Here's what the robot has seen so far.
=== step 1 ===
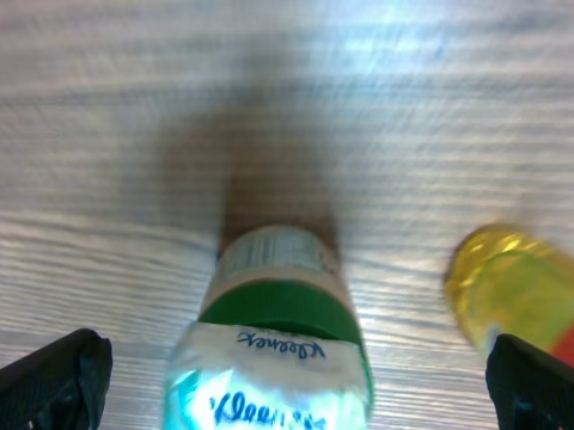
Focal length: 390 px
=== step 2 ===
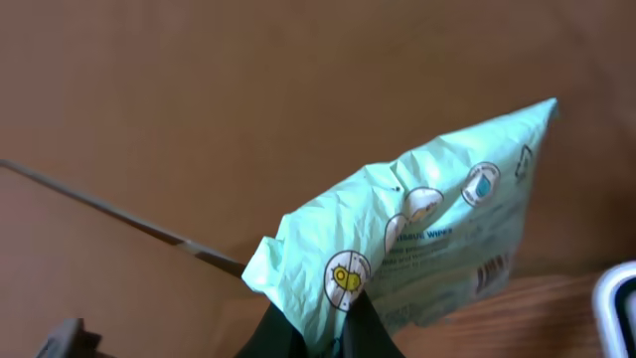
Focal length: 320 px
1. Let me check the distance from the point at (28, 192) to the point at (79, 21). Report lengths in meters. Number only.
0.555
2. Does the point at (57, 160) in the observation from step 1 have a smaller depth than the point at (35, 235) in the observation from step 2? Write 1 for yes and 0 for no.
1
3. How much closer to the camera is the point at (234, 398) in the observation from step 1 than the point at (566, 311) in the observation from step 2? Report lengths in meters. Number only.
0.159
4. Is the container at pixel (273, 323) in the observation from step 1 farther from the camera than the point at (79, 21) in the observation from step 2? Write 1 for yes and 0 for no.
0
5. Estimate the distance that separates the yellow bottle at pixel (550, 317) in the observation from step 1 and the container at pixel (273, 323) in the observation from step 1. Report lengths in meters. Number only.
0.102
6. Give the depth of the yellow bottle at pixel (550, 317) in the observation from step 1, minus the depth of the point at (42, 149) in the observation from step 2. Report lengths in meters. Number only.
-0.271
